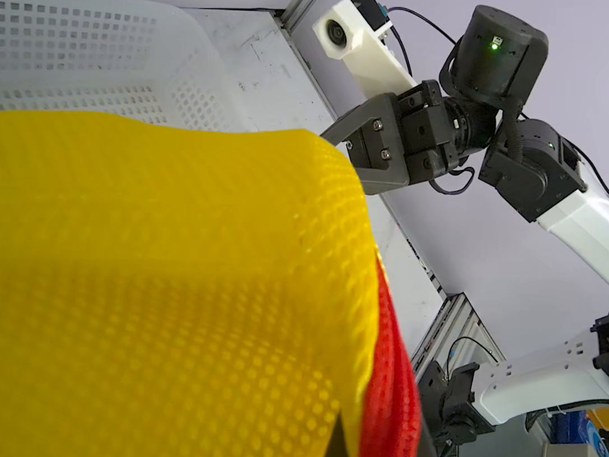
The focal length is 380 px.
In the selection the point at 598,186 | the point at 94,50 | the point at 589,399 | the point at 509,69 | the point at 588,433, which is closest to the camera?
the point at 509,69

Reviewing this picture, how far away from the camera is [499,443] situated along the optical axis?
734 mm

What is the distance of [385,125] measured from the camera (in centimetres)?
27.0

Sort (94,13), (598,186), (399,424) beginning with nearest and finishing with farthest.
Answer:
(399,424) → (598,186) → (94,13)

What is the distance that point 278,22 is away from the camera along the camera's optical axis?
0.872 metres

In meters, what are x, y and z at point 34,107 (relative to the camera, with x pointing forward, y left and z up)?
(0.500, 0.300, 0.134)

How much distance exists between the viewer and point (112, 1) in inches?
19.08

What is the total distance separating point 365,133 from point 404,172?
4.1cm

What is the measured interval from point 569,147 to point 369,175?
213 mm

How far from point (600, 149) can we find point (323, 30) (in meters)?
0.554

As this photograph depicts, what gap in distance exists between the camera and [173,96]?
58.4 cm

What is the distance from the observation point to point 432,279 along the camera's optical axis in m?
0.834

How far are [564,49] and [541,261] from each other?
0.383 m

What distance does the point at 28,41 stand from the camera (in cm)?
47.2

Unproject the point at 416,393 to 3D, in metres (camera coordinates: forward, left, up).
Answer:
(0.082, -0.025, -0.034)

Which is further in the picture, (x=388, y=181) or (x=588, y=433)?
(x=588, y=433)

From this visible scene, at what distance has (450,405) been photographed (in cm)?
53.5

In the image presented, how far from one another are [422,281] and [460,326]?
5.21 inches

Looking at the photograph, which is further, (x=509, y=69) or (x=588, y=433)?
(x=588, y=433)

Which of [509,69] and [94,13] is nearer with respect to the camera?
[509,69]

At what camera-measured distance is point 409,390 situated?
0.266 feet

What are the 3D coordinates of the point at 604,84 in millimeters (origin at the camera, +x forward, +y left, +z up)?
(507, -481, 217)

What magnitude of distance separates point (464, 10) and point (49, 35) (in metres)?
0.604
